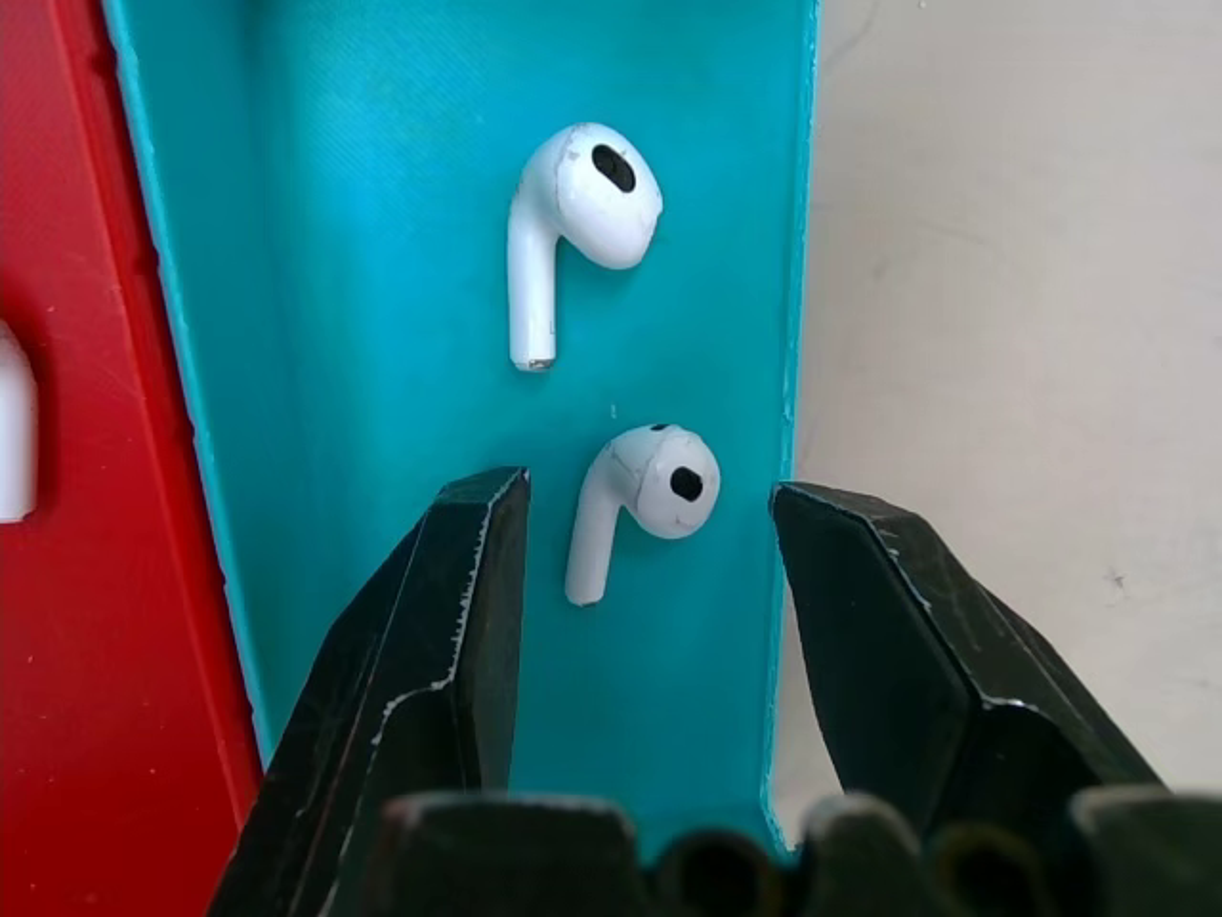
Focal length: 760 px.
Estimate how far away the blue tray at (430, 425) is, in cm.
10.1
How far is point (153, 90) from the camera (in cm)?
7.1
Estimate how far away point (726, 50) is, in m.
0.097
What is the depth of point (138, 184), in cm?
8.0
